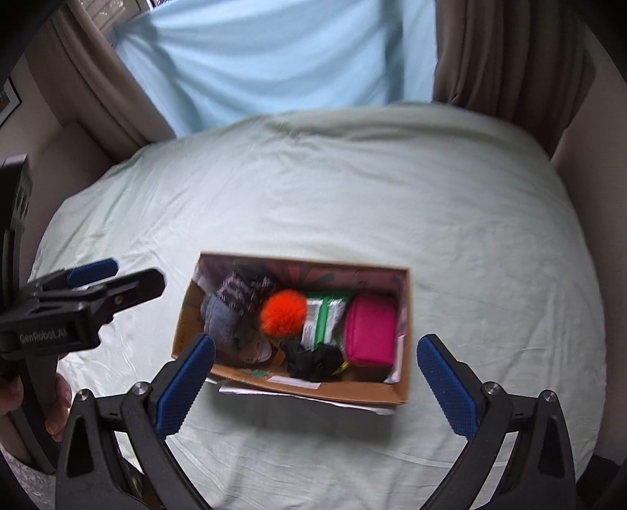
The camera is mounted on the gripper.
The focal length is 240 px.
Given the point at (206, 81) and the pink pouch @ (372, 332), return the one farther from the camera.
point at (206, 81)
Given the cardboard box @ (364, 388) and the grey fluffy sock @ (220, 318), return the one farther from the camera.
grey fluffy sock
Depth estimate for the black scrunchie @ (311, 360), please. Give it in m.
0.286
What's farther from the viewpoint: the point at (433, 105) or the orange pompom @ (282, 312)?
point at (433, 105)
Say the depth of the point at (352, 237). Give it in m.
0.430
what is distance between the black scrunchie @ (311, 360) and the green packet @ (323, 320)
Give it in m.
0.059
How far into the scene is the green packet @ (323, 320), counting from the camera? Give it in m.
0.320
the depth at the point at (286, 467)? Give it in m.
0.273
